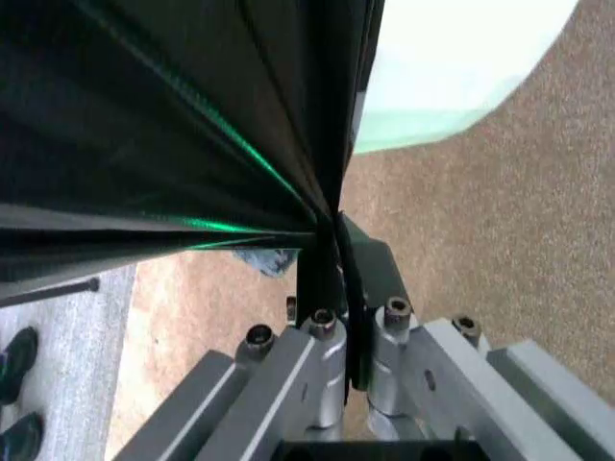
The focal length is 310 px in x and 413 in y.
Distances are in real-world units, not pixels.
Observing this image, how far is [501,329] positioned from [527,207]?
0.111 metres

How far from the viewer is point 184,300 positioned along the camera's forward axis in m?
0.678

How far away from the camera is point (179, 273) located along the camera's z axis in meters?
0.696

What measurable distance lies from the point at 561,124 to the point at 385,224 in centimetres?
21.8

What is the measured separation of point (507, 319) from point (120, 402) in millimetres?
856

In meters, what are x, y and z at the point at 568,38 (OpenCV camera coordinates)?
(0.305, -0.166, 0.355)

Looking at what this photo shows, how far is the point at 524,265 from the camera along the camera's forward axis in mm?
355

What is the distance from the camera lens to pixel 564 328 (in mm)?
329

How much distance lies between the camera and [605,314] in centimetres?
31.4

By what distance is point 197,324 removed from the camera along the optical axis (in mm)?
648

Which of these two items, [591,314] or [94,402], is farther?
[94,402]

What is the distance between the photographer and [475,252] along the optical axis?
15.10 inches

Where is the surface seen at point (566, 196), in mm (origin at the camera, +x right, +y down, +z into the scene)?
(292, -29, 342)

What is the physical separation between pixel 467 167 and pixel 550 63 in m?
0.123

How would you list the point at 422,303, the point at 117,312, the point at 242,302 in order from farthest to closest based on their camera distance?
the point at 117,312, the point at 242,302, the point at 422,303

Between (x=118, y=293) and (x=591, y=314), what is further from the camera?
(x=118, y=293)

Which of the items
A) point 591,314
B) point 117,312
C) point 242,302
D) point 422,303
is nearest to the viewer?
point 591,314

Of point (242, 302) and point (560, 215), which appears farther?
point (242, 302)

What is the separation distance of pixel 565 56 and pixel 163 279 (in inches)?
30.24

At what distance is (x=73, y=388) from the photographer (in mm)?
922

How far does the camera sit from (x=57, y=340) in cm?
100.9

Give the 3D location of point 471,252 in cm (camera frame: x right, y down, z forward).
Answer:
(20.9, 2.0, 38.6)

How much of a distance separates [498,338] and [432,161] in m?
0.183
